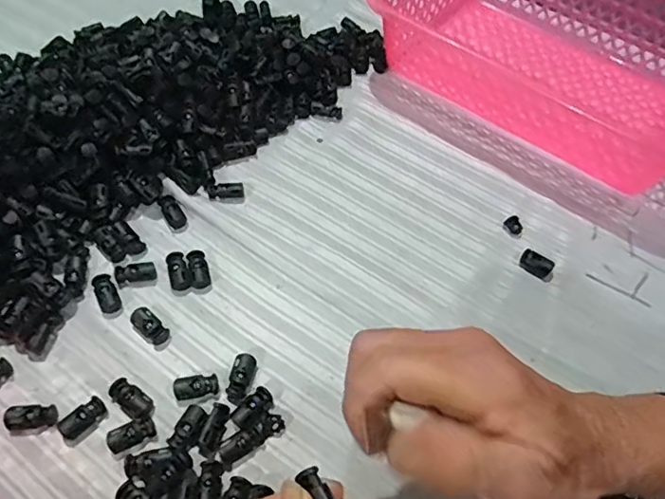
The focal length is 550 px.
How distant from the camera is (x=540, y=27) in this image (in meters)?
0.534

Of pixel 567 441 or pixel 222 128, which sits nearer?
pixel 567 441

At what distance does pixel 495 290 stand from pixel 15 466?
31.9cm

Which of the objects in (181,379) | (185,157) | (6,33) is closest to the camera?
(181,379)

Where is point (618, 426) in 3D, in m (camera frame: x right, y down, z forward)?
(0.116, 0.072, 0.222)

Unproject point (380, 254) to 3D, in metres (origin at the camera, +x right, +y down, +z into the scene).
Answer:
(0.035, 0.004, 0.400)

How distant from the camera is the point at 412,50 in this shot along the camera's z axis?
468mm

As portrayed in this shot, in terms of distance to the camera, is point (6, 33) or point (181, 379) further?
point (6, 33)

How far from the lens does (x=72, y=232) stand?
0.385 meters

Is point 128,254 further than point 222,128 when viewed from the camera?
No

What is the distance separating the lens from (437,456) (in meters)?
0.180

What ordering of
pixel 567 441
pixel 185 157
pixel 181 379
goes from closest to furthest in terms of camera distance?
1. pixel 567 441
2. pixel 181 379
3. pixel 185 157

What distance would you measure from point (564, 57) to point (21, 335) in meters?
0.507

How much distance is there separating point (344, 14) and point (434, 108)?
145 millimetres

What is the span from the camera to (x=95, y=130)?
0.402 meters

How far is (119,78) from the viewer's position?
424 millimetres

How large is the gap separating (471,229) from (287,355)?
16.9 cm

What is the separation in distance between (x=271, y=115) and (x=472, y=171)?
6.81 inches

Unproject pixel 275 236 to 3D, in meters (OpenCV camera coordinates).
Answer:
(-0.042, -0.009, 0.402)

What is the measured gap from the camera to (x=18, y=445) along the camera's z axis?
31.7cm

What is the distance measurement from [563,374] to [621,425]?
0.438ft

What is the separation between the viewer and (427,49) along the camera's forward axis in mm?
451

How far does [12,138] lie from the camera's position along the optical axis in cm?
38.4
